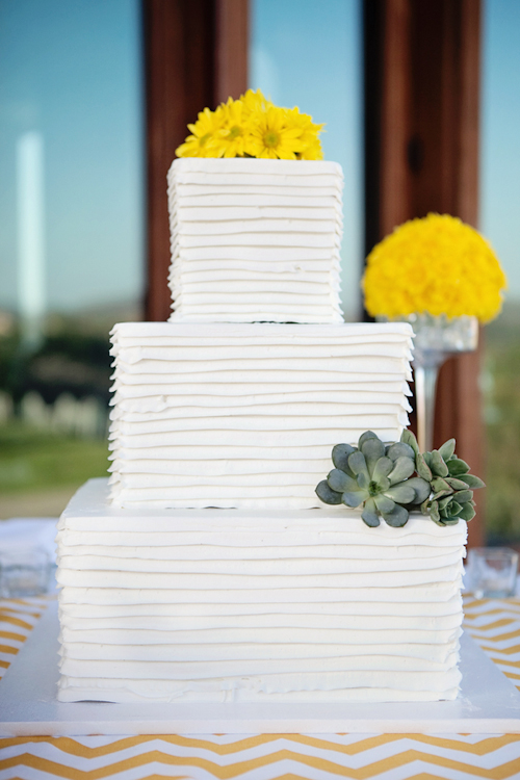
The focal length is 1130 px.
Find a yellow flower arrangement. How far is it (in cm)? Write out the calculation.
Location: (434, 271)
Opposite edges: (365, 271), (503, 274)
Size in pixels = √((503 − 365)² + (274 − 271)²) = 138 px
True size ≈ 15.4 cm
Depth = focal length × true size / size in pixels = 1130 × 15.4 / 138 = 126.1 cm
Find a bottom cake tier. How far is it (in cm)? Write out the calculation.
Location: (254, 604)
Opposite edges: (60, 598), (460, 614)
Size in pixels = √((460 − 60)² + (614 − 598)²) = 400 px
True size ≈ 33.6 cm
Depth = focal length × true size / size in pixels = 1130 × 33.6 / 400 = 94.9 cm
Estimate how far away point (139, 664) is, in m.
0.95
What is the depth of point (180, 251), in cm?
102.5
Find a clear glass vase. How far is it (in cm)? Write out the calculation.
Location: (433, 359)
Opposite edges: (421, 451), (446, 317)
Size in pixels = √((446 − 421)² + (451 − 317)²) = 136 px
True size ≈ 15.5 cm
Depth = focal length × true size / size in pixels = 1130 × 15.5 / 136 = 128.8 cm
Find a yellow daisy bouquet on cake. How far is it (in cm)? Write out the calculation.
Location: (253, 131)
Opposite edges: (188, 129), (319, 132)
Size in pixels = √((319 − 188)² + (132 − 129)²) = 131 px
True size ≈ 11.9 cm
Depth = focal length × true size / size in pixels = 1130 × 11.9 / 131 = 102.6 cm
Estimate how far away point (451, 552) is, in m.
0.95
